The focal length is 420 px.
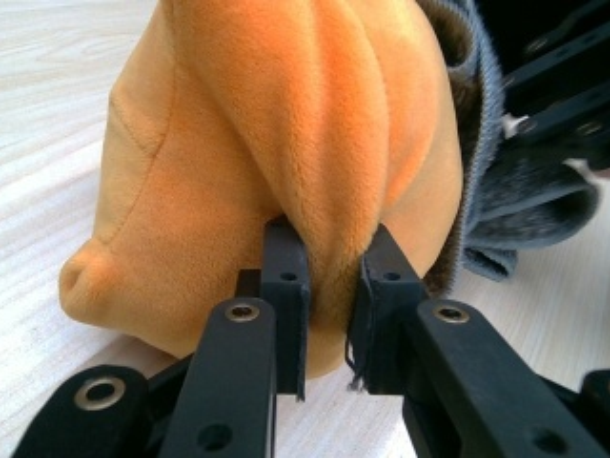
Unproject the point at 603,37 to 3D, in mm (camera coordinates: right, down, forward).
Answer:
(119, -76, 169)

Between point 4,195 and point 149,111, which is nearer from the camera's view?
point 149,111

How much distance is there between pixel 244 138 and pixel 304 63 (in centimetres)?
1.9

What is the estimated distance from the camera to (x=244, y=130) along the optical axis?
3.41 inches

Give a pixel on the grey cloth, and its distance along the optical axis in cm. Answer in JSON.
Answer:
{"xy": [500, 191], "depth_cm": 19.3}

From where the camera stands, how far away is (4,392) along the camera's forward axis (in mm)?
121

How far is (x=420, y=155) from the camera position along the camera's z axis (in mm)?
100

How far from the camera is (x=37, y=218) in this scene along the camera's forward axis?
16.1cm

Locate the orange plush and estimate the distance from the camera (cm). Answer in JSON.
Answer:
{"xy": [264, 144], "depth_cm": 8.6}

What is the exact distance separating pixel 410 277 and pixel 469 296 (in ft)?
0.522

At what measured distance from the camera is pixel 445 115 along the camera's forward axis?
10.7cm

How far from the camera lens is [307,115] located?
8.4 centimetres

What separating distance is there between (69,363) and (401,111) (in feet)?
0.418

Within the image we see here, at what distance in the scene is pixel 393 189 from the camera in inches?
3.96

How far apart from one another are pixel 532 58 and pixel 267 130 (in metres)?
0.169

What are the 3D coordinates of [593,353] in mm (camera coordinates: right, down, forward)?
(153, 66, 226)

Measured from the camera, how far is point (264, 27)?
8.0 cm

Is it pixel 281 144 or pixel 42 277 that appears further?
pixel 42 277

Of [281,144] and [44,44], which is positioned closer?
[281,144]
